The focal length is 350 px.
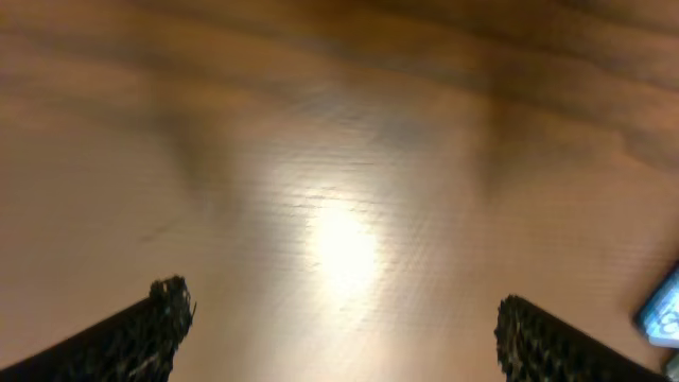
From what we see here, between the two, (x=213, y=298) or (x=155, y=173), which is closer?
(x=155, y=173)

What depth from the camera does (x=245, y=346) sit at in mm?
155

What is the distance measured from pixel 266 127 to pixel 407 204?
0.054 metres

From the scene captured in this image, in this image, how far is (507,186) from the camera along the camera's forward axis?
118mm

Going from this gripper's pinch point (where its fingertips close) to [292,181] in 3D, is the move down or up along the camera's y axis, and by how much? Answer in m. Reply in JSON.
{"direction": "up", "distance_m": 0.037}

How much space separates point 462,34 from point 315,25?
0.132ft

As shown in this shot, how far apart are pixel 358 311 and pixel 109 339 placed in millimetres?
95

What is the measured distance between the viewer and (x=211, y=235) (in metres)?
0.124

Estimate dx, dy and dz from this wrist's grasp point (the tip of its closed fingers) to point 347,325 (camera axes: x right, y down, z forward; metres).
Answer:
(0.003, 0.025, 0.054)

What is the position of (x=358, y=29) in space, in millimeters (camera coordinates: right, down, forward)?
(4, -44, 93)

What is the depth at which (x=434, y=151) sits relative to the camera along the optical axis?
111 millimetres

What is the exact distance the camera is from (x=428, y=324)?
150mm

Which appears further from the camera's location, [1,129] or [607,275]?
[607,275]

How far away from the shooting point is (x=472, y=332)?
0.154 m

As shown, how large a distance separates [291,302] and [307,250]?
1.11 inches

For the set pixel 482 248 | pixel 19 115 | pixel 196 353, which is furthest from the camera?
pixel 196 353

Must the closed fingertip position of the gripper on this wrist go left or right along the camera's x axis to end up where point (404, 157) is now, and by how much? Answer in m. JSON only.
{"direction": "right", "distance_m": 0.021}

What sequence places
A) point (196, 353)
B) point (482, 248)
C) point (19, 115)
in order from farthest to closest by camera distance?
point (196, 353)
point (482, 248)
point (19, 115)

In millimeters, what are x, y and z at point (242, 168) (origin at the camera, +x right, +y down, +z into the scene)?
(-32, -7, 112)

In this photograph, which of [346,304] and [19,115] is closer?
[19,115]

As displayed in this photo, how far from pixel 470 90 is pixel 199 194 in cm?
9.3

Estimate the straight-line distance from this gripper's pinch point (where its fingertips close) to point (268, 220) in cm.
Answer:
4.3

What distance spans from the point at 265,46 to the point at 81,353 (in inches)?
3.21

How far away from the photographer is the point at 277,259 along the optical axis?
0.131 metres

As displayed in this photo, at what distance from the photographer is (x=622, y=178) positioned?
0.386 ft

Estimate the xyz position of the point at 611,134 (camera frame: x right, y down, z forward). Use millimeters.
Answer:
(87, -18, 110)

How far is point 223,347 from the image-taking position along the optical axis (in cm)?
15.5
